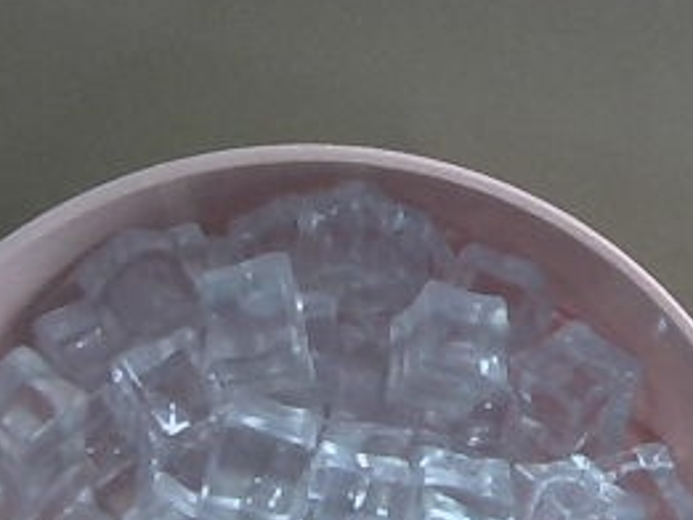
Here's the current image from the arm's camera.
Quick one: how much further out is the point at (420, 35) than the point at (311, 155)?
approximately 3.7 inches
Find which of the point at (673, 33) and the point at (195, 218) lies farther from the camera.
the point at (673, 33)
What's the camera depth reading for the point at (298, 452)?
approximately 11.0 inches
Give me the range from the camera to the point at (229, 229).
approximately 11.0 inches
